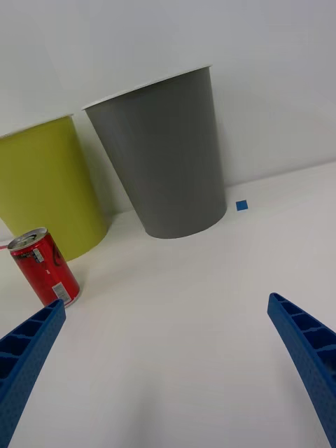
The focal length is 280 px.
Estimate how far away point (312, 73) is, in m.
0.477
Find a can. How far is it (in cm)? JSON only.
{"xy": [45, 276], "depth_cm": 34.4}
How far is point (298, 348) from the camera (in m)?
0.120
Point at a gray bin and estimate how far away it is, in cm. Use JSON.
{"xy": [164, 157], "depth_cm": 38.6}
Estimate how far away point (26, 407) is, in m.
0.254
